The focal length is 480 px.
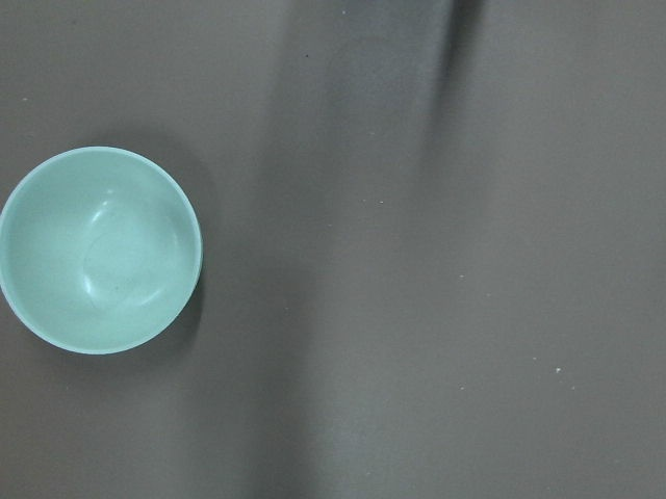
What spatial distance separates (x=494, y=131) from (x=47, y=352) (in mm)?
379

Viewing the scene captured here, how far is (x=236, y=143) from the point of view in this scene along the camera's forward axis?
0.367 metres

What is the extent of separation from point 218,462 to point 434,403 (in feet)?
0.552

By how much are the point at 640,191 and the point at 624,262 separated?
5.5cm

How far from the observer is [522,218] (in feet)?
1.193

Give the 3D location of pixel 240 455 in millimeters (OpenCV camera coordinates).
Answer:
(-70, 156, 361)

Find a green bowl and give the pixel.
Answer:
(100, 250)

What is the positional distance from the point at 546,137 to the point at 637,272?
0.123m

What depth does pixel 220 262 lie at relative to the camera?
0.365 meters

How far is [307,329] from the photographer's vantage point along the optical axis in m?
0.363

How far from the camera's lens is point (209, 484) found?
1.185 feet

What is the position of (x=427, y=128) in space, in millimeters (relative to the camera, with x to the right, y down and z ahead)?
(71, -91, 366)

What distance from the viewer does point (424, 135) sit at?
36.6 centimetres

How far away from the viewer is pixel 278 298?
0.364 metres

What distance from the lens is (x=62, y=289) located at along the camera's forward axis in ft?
1.138
